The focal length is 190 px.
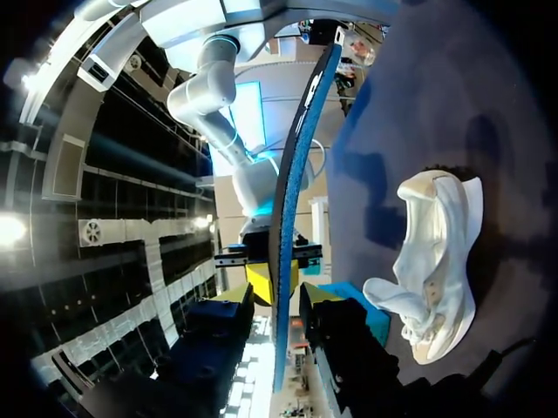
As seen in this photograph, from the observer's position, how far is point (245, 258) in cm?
21.8

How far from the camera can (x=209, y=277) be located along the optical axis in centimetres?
655.0

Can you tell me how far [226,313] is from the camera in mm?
75

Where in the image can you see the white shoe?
[436,252]

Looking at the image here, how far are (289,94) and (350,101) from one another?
847 mm

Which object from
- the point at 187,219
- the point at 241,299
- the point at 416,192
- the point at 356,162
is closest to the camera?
the point at 241,299

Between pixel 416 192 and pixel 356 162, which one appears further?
pixel 356 162

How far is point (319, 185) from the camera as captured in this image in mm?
2188

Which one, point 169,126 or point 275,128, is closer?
point 275,128

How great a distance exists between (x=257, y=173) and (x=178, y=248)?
5.720m

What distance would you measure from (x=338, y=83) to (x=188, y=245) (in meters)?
5.998

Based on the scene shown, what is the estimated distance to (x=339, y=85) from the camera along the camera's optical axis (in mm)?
2028

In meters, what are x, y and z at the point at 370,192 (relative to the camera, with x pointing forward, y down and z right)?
(0.485, -0.063, 0.272)

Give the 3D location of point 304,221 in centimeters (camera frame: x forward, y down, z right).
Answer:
(225.7, 10.0, 33.8)

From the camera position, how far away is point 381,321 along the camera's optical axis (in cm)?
34.1

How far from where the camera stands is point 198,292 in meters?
5.780

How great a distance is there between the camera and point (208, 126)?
491 millimetres

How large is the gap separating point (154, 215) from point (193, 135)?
311.2cm
